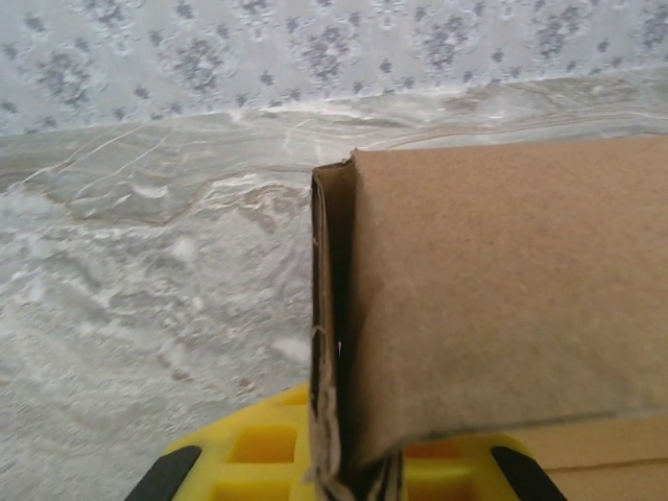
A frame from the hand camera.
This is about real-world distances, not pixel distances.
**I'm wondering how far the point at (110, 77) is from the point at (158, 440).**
32 centimeters.

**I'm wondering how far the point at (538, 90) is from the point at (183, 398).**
40 centimeters.

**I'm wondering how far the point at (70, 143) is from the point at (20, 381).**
22 centimeters.

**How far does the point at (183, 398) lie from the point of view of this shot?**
20 centimeters.

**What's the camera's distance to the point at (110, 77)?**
36 centimeters.

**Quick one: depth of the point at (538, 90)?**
39 centimeters.

